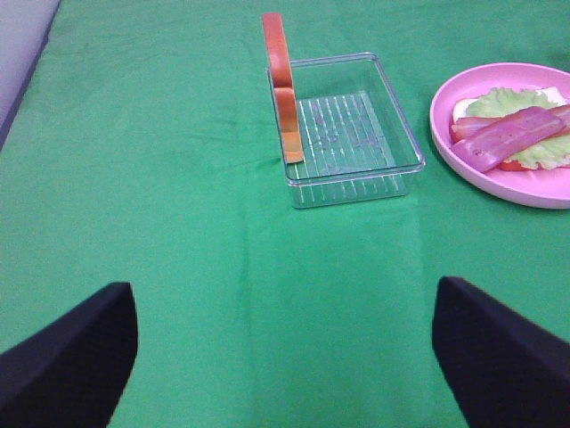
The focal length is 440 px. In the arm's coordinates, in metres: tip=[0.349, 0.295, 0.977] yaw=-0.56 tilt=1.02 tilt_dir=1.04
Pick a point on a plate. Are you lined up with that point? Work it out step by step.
Plate: at (543, 189)
Where the gripper would land if lowered vertically: below the image
Gap right in the image ≈ 0.253 m
Gap up in the image ≈ 0.222 m
Image right, in the arm's axes = (cos(yaw), sin(yaw)) = (cos(-0.56), sin(-0.56)) = (0.847, -0.531)
Image up, in the arm's axes = (-sin(yaw), cos(yaw)) = (0.531, 0.847)
Move = gap right × image right + gap up × image up = 0.253 × (0.847, -0.531) + 0.222 × (0.531, 0.847) = (0.332, 0.054) m
New position = tip + move = (0.349, 0.295) + (0.332, 0.054) = (0.681, 0.349) m
Length of the move = √(0.332² + 0.054²) = 0.336 m
Lined up (within 0.02 m)? 0.336 ≥ 0.02, so no
